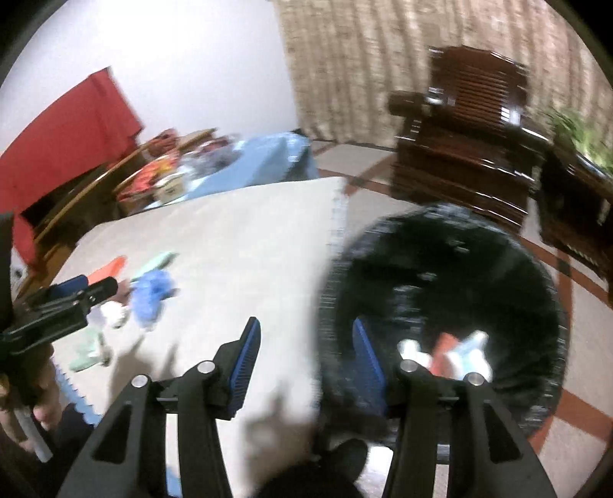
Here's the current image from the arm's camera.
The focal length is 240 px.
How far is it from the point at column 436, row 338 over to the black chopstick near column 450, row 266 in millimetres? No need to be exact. No black chopstick in this image.
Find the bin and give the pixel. column 441, row 291
